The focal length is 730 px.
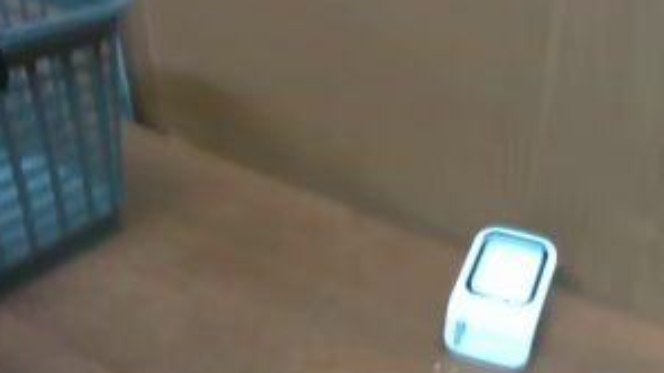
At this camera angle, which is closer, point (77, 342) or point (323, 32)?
point (77, 342)

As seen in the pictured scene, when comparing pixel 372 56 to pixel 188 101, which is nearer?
pixel 372 56

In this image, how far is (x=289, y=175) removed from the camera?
1080 millimetres

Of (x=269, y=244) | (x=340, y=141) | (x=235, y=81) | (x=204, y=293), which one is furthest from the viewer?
(x=235, y=81)

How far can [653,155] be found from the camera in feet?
2.253

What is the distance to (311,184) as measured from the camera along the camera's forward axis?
1.056m

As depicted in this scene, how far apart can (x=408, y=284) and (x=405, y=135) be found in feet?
0.619

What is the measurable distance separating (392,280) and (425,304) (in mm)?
60

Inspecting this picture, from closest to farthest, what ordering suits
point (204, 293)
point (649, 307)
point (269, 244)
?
point (649, 307), point (204, 293), point (269, 244)

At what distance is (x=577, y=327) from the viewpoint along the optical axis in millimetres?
754

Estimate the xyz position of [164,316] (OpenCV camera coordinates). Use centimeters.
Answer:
(-17.1, 13.8, 80.5)

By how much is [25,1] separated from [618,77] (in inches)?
26.56

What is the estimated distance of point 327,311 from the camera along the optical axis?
0.799 metres

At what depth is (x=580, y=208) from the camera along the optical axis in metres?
0.769

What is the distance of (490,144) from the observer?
820 millimetres

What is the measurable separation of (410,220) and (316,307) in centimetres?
21.0

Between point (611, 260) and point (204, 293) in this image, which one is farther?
point (204, 293)

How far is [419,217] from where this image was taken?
93.9 centimetres

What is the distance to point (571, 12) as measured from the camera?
2.271ft

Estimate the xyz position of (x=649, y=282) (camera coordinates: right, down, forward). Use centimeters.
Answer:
(34.7, 10.5, 74.4)

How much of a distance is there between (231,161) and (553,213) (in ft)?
1.651

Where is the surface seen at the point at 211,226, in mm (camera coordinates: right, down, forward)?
(-145, 52, 953)

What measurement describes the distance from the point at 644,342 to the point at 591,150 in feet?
0.707
